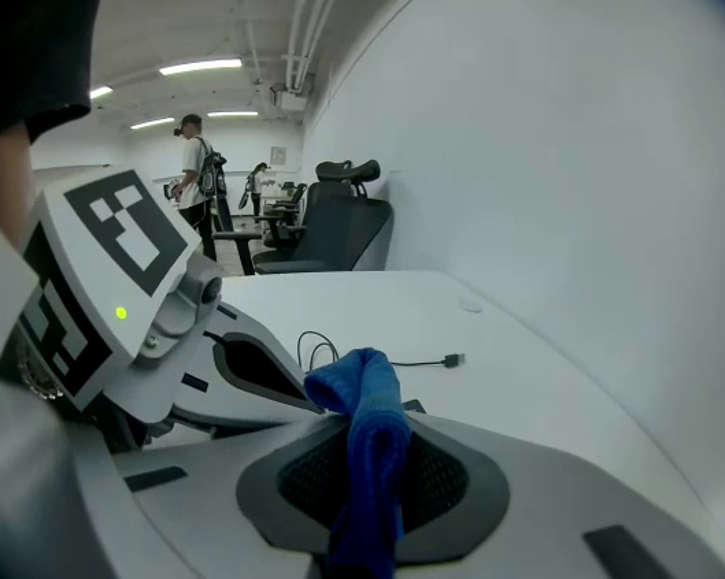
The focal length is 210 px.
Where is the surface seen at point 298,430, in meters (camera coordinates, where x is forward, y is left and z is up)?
(0.077, 0.029, -0.060)

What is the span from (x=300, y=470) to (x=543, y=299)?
1.516 ft

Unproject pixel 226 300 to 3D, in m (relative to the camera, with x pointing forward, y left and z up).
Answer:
(0.344, 0.246, -0.016)

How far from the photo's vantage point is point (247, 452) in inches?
2.18

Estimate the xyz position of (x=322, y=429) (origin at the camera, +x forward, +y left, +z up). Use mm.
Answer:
(80, 19, -61)

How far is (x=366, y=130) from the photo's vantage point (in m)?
1.03

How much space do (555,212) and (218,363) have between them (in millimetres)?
517

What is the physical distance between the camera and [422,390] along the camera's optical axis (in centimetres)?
21.3

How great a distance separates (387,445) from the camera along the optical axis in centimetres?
7.2

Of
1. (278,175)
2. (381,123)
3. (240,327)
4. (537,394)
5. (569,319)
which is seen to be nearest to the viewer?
(240,327)

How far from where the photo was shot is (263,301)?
349 millimetres

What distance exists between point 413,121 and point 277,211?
1.25 m

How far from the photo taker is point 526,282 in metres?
0.36

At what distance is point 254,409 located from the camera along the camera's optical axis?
102mm

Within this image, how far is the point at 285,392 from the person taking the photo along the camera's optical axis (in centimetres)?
14.4

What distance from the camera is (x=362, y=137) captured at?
108.0cm

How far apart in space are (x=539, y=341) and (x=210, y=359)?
0.48m

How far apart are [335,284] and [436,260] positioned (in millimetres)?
346

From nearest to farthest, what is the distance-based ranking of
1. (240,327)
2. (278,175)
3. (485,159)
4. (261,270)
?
(240,327) → (485,159) → (261,270) → (278,175)

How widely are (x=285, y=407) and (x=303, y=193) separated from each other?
3.47m

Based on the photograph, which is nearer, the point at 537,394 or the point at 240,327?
the point at 240,327

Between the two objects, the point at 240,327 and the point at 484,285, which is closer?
the point at 240,327

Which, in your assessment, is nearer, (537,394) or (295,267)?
(537,394)
